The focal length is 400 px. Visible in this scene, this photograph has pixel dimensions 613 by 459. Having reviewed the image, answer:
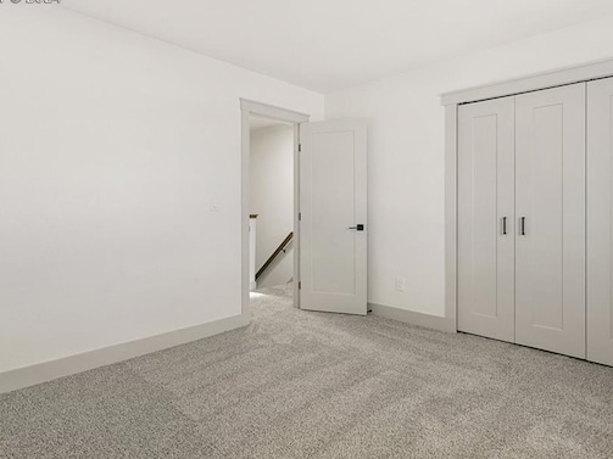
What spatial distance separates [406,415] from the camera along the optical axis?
2.14m

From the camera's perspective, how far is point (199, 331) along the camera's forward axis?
3404 mm

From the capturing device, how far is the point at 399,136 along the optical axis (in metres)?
3.96

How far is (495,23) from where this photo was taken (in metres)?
2.85

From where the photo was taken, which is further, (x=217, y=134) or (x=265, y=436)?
(x=217, y=134)

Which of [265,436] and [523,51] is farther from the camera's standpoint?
[523,51]

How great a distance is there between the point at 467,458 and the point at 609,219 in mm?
2069

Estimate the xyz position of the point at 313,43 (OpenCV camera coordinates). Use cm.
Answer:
(6, -150, 316)

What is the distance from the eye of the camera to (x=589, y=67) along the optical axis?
284 cm

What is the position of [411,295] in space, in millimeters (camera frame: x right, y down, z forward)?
(1032, 646, 3940)

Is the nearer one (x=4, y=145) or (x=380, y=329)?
(x=4, y=145)

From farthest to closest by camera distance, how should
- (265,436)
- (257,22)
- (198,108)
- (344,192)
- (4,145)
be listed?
(344,192) > (198,108) > (257,22) > (4,145) > (265,436)

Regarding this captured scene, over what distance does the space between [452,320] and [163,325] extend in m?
2.52

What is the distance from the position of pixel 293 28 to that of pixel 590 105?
7.29 ft

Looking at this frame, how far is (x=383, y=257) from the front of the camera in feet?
13.6

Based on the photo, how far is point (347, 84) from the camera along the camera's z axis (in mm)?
4250

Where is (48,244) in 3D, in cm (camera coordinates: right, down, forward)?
(-167, 9, 254)

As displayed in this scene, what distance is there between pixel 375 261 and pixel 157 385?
2479 mm

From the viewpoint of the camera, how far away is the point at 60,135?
2570mm

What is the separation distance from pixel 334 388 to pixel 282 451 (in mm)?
690

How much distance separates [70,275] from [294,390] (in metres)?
1.67

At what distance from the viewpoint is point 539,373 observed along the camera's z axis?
2.73 metres

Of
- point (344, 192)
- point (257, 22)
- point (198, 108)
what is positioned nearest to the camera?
point (257, 22)
